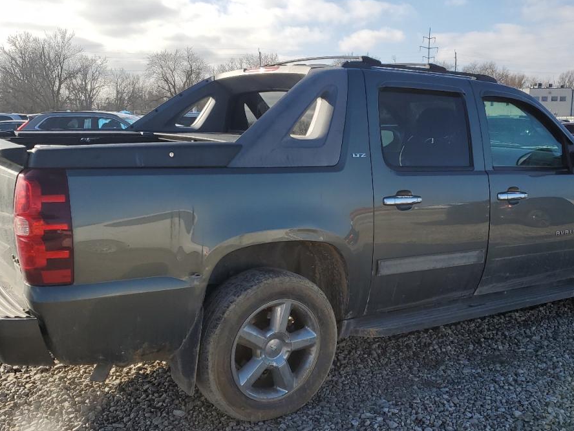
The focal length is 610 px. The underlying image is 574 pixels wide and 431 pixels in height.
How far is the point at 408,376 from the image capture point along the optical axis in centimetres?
385

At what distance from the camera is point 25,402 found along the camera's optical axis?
3486 millimetres

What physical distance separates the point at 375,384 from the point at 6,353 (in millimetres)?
2122

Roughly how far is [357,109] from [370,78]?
253mm

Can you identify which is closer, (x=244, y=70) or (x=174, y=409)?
(x=174, y=409)

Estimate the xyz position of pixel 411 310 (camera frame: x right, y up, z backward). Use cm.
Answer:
(80, -61, -384)

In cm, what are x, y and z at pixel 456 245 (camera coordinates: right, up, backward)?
(107, -19, -380)

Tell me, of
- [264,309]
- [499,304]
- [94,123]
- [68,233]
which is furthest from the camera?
[94,123]

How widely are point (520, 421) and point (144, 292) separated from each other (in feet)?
7.06

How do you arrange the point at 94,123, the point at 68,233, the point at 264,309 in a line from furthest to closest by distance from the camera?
the point at 94,123, the point at 264,309, the point at 68,233

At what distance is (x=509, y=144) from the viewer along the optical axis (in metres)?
4.27

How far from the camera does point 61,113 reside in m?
15.8

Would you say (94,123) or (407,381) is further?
(94,123)

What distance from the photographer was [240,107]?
15.2ft

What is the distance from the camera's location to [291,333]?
10.9ft

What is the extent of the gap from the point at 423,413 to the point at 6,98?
64.0m

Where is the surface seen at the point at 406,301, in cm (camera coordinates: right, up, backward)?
(75, -54, -376)

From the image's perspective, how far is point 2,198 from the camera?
9.77ft

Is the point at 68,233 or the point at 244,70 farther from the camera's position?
the point at 244,70

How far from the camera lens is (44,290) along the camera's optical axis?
8.72 feet

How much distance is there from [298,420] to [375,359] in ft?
3.26

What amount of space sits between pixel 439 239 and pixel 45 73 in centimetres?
6490

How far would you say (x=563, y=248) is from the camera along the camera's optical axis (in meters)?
4.44
